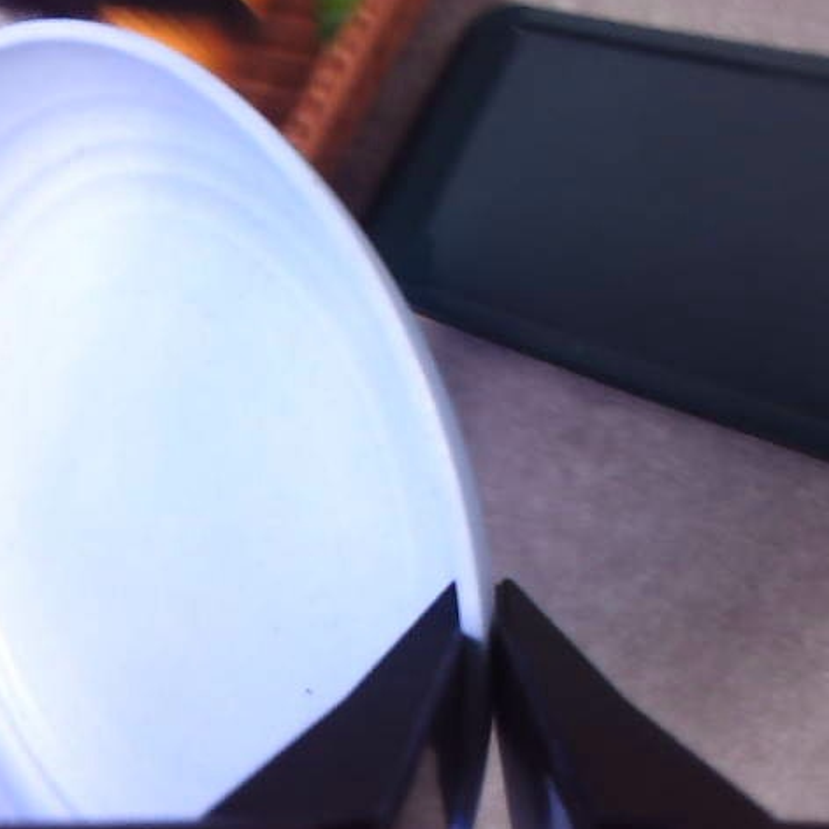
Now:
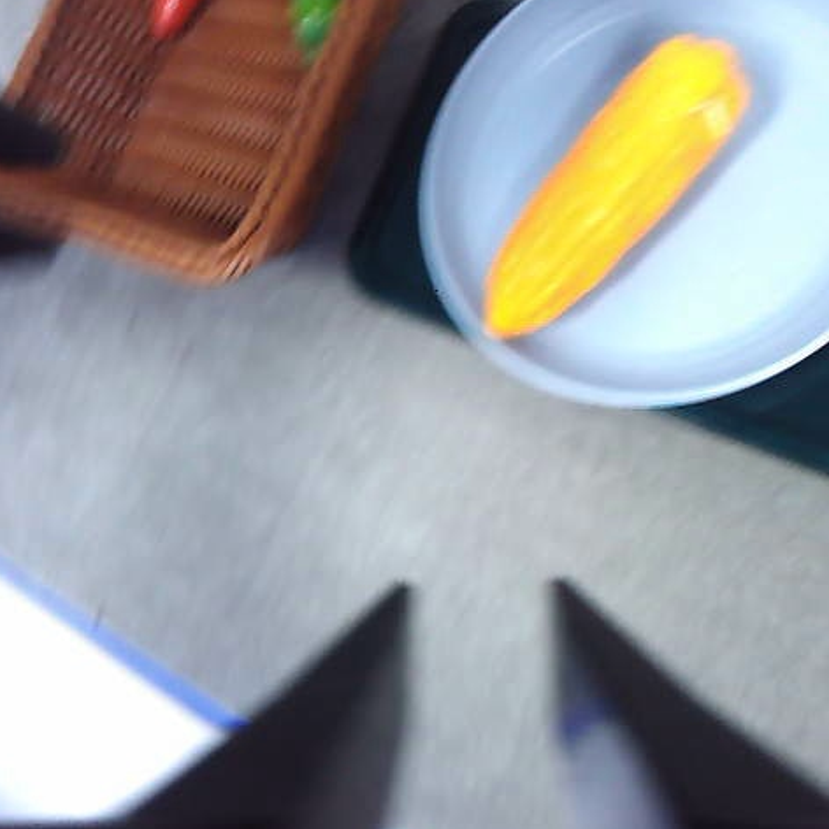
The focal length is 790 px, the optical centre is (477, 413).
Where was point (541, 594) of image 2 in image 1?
[539, 595]
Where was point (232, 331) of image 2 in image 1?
hidden
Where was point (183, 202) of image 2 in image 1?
hidden
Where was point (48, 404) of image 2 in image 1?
hidden
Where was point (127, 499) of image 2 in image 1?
hidden
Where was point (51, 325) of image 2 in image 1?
hidden
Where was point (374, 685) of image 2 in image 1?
on the gripper
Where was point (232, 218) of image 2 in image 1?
hidden
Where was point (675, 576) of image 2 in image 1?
[685, 575]
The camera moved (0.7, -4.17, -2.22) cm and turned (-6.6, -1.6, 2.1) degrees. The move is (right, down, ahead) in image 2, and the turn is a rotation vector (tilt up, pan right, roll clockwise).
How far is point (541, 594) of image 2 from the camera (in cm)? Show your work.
Same point in image 1: (539, 595)
Lens distortion: small
Corrected for the turn = (539, 595) rotated by (6.6, 1.6, -2.1) degrees = (565, 499)
Shift in y = 499 - 594 = -95 px
Pixels from centre = 499 - 413 = 86 px
Depth = (focal length * move down - pixels from centre * move ahead) / shift = (790 * (-4.17) - 86 * (-2.22)) / (-95) = (-3294.3 - (-190.92)) / (-95) = -3103.38 / (-95) = 32.7 cm
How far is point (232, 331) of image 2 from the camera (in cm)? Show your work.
Same point in image 1: hidden, so can't triangulate
Depth ≈ 40.8 cm
